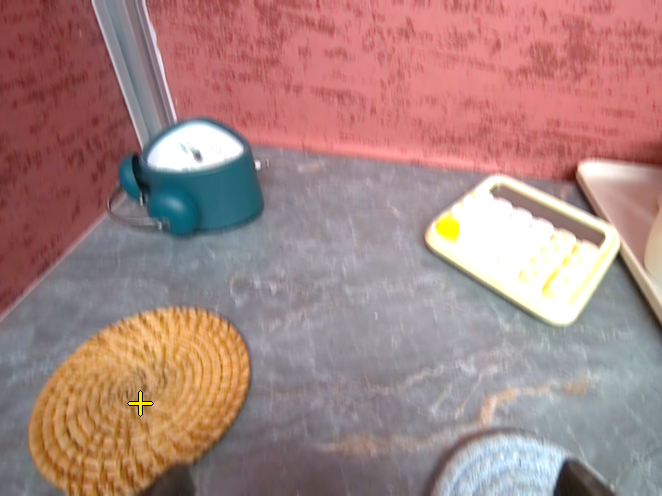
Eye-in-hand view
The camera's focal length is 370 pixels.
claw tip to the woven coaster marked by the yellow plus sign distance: 16.5 cm.
